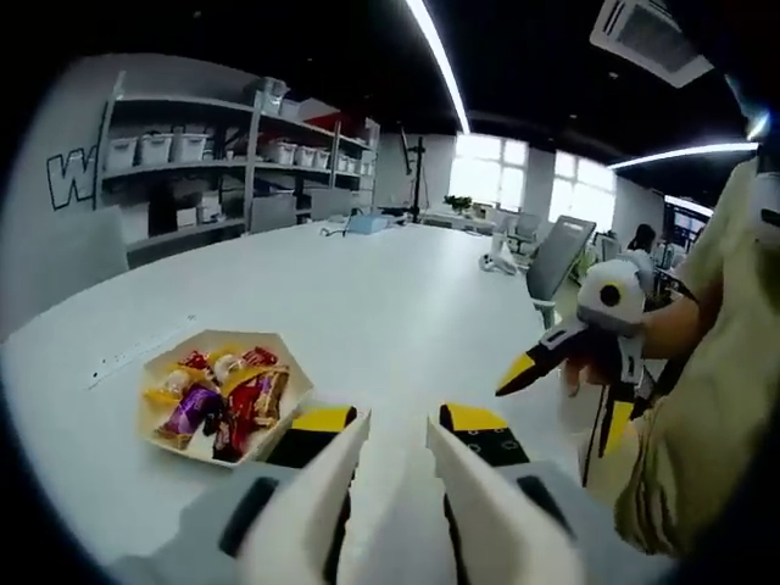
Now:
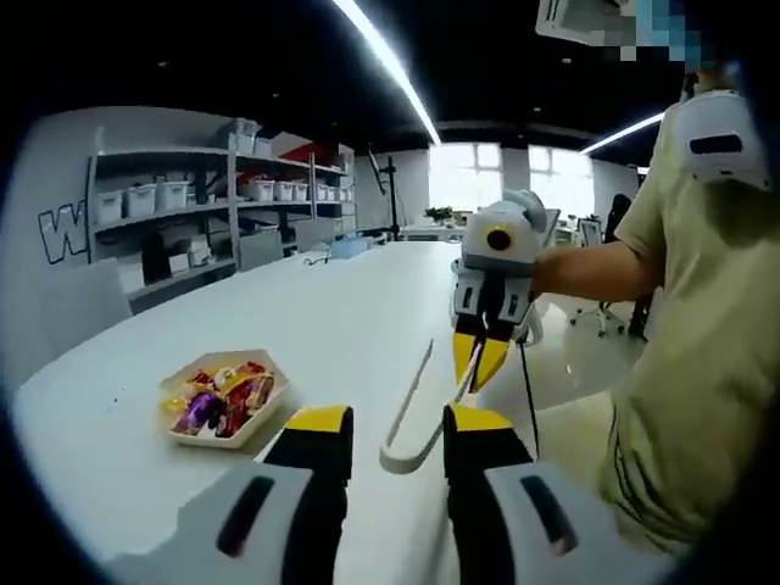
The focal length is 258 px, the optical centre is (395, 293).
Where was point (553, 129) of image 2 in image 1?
[589, 141]
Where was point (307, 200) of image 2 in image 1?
[327, 169]
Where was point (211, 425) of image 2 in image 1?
[207, 431]
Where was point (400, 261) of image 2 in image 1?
[420, 246]
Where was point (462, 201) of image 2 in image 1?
[482, 194]
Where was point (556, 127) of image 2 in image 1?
[592, 139]
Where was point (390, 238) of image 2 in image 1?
[409, 219]
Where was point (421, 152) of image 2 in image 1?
[447, 138]
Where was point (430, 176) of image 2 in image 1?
[454, 163]
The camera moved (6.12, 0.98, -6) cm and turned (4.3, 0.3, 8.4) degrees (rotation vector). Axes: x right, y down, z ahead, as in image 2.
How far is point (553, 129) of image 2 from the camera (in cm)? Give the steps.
Match in image 1: (589, 141)
Lens distortion: too large to triangulate
Estimated depth ≈ 347.1 cm
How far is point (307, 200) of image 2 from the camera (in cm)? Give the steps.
Match in image 1: (327, 169)
Lens distortion: too large to triangulate
Estimated depth ≈ 318.3 cm
